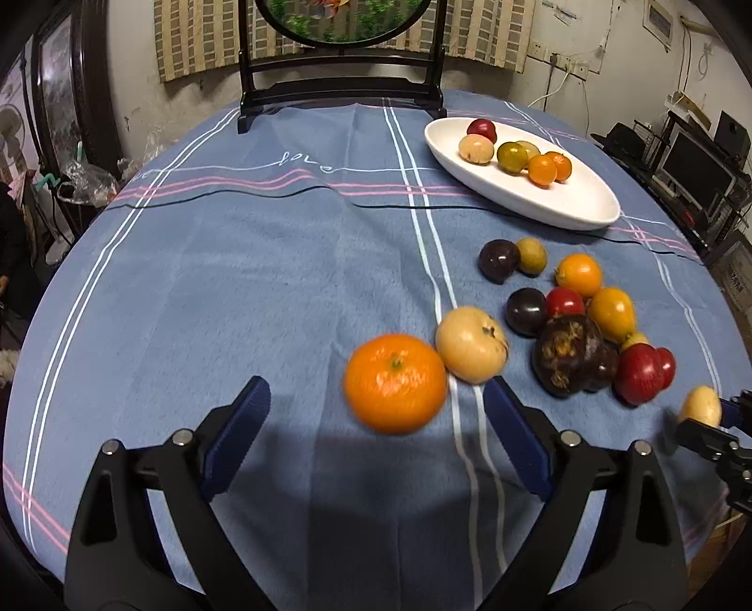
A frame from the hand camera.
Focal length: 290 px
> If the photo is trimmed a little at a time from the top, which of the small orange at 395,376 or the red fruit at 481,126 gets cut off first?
the red fruit
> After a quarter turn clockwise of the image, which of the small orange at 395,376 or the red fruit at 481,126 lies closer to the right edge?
the red fruit
